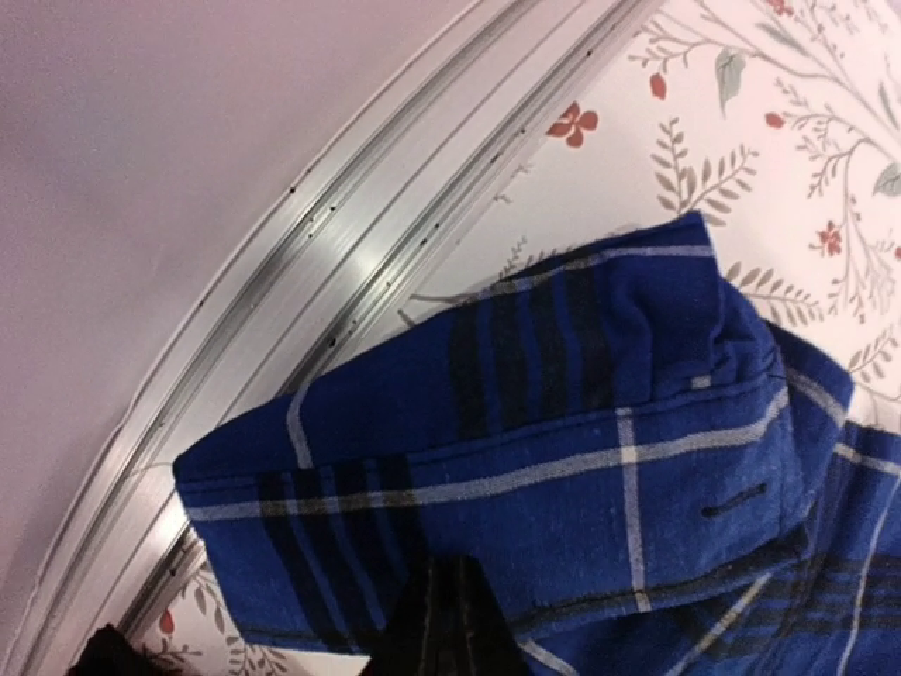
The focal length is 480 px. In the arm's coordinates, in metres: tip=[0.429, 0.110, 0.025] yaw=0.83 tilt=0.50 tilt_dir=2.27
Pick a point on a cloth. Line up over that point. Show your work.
Cloth: pixel (655, 479)
Going straight down, the gripper lands at: (440, 532)
Gap right in the image ≈ 0.041 m
Gap up in the image ≈ 0.022 m
Image right, in the arm's axes = (cos(yaw), sin(yaw)) = (cos(0.83), sin(0.83)) = (0.675, 0.738)
Image up, in the arm's axes = (-sin(yaw), cos(yaw)) = (-0.738, 0.675)
Move = gap right × image right + gap up × image up = 0.041 × (0.675, 0.738) + 0.022 × (-0.738, 0.675) = (0.011, 0.045) m
Target = tip + move = (0.429, 0.110) + (0.011, 0.045) = (0.440, 0.155) m
Length of the move = √(0.011² + 0.045²) = 0.046 m
Lined up already (within 0.02 m)? 0.046 ≥ 0.02, so no
